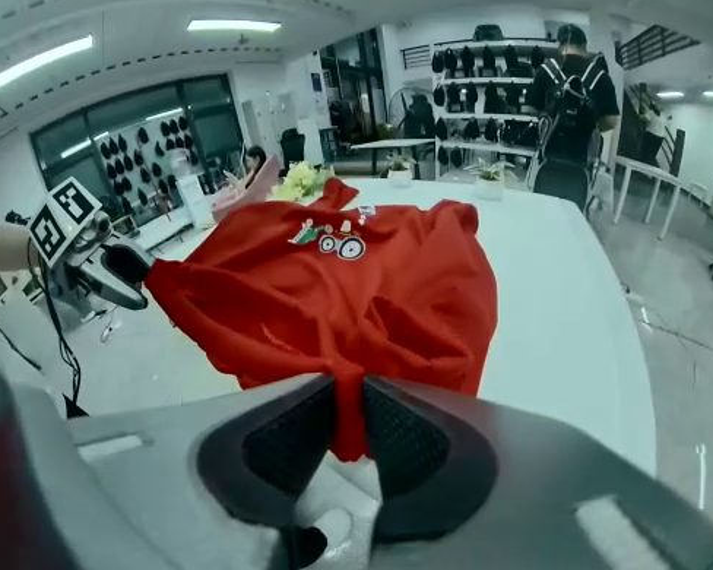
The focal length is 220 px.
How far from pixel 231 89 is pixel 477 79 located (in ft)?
13.35

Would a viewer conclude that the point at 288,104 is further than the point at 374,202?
Yes

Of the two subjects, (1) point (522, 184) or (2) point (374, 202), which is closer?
(2) point (374, 202)

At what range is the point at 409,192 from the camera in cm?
50.0

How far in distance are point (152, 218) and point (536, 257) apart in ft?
14.89

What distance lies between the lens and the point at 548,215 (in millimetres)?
334

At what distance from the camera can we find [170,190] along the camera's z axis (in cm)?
284.3

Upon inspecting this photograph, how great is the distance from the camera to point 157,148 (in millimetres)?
2421

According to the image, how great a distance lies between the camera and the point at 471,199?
421mm

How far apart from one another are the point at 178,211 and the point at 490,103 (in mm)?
4787

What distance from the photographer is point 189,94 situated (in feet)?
7.95

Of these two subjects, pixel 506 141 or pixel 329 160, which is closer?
pixel 506 141

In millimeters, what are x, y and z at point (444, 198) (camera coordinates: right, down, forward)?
(196, -188, 447)

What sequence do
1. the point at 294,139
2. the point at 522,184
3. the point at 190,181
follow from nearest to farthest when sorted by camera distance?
1. the point at 522,184
2. the point at 190,181
3. the point at 294,139

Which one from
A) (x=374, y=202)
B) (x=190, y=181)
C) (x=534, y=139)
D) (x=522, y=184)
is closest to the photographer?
(x=374, y=202)

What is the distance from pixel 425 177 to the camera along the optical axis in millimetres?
3211

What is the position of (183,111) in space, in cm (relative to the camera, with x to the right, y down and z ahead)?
(-294.3, -291.1, 248.4)

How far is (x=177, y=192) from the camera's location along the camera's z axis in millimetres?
2946

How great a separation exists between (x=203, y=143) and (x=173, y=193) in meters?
1.06

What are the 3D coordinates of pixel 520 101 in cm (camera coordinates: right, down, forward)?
(183.5, -194.8, 163.8)

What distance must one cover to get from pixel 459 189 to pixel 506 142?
2590mm

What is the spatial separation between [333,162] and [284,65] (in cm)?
241.1

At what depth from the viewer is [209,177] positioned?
130.10 inches
